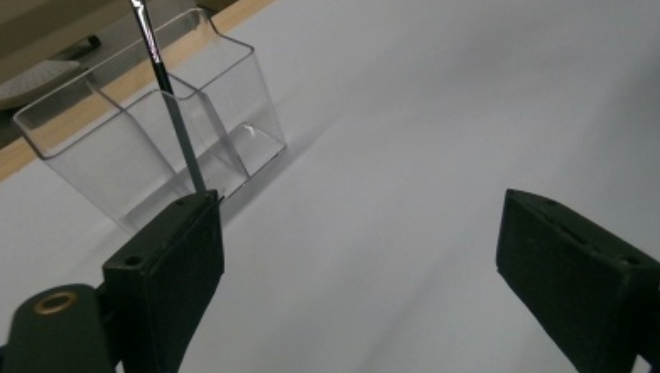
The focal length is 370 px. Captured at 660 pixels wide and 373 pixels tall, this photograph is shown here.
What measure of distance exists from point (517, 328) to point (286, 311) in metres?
0.120

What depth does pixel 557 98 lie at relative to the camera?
0.901 ft

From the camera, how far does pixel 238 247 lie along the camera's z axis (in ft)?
0.782

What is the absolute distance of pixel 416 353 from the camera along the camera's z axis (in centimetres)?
18.2

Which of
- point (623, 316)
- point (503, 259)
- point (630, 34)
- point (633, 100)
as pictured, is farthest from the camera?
point (630, 34)

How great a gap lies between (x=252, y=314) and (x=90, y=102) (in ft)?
0.527

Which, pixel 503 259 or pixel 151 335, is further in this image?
pixel 503 259

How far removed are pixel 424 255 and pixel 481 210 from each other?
0.048 m

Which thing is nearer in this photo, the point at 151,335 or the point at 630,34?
the point at 151,335

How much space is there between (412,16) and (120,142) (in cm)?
31.7

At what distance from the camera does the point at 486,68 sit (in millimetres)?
310

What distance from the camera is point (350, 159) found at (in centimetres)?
27.1

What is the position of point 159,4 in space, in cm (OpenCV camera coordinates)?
(-96.3, -103.0, 203.0)

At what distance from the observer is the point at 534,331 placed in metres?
0.180

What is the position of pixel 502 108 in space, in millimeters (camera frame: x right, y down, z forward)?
(130, -59, 278)

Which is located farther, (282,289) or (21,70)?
(21,70)

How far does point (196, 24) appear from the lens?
24.1cm

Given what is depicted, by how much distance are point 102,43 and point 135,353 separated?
2217mm

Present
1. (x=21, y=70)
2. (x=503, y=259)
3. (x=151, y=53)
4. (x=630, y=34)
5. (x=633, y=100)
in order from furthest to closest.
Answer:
(x=21, y=70), (x=630, y=34), (x=633, y=100), (x=151, y=53), (x=503, y=259)

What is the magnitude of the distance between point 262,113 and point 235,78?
3.7cm

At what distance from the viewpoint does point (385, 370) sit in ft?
0.589

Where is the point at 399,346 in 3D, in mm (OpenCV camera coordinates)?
(35, 81, 185)

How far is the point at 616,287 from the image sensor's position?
6.3 cm
